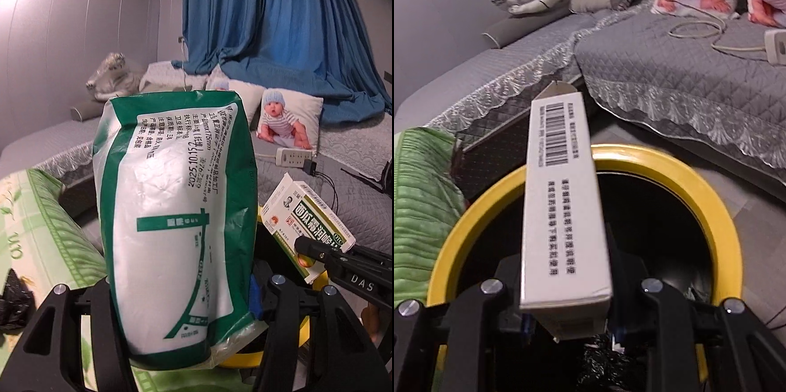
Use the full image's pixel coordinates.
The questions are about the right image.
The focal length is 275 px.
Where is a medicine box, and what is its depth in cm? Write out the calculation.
Location: (565, 203)
Edge pixels: (523, 209), (602, 213)
Size in the image = √((602 - 523)² + (213 - 209)²) = 79 px
Physical size ≈ 2.5 cm
Distance = focal length · physical size / size in the image = 275 · 2.5 / 79 = 8.7 cm
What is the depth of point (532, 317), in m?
0.072
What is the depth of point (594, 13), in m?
1.371
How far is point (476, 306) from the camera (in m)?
0.070
